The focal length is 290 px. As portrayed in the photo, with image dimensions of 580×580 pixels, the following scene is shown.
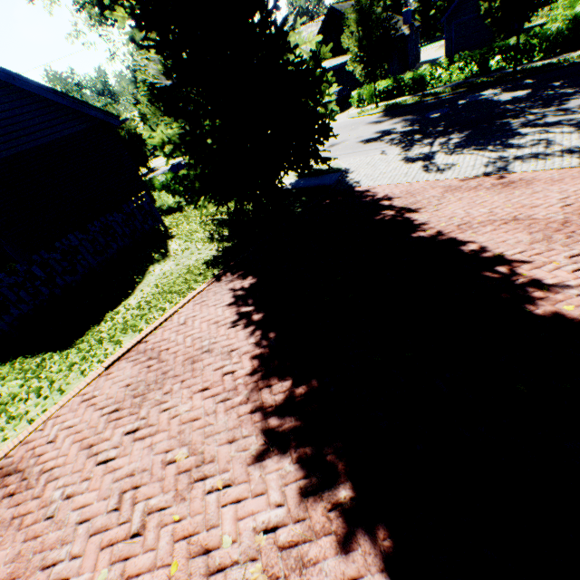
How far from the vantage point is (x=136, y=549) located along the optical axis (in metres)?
2.89

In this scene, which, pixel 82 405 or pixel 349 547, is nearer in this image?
pixel 349 547

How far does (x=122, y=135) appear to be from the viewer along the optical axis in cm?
2116

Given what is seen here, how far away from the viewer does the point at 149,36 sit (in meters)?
7.53

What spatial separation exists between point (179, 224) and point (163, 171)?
27347 mm

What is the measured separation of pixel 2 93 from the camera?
9.01 meters

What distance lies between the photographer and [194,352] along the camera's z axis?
206 inches

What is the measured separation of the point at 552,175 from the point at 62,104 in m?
15.1

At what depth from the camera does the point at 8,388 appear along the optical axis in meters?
5.93

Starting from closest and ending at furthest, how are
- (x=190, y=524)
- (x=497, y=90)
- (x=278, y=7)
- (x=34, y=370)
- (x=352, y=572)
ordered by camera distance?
(x=352, y=572) → (x=190, y=524) → (x=34, y=370) → (x=278, y=7) → (x=497, y=90)

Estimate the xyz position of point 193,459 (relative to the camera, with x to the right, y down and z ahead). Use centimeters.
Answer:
(-117, 205, 352)

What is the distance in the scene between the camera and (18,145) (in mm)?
9438

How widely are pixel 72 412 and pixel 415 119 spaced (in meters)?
19.4

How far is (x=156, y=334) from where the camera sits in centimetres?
609

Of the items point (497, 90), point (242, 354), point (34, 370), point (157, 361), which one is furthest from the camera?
point (497, 90)

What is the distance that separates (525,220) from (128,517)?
8243 millimetres

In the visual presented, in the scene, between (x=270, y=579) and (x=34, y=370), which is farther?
(x=34, y=370)

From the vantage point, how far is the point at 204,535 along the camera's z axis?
282cm

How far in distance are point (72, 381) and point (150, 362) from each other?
5.74ft

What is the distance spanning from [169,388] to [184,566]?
2404 millimetres

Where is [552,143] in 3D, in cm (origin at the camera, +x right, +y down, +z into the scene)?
(798, -445, 882)

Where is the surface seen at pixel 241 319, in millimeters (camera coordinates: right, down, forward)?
(-951, 578, 5688)

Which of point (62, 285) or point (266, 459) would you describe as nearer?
point (266, 459)
